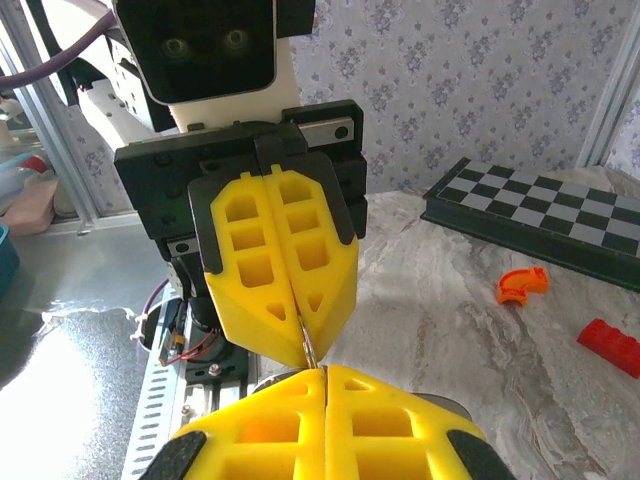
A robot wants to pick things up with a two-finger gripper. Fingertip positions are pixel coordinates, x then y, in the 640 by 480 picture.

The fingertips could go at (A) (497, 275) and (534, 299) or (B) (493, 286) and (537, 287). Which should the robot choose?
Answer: A

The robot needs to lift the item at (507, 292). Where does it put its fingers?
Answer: [[499, 274], [535, 299]]

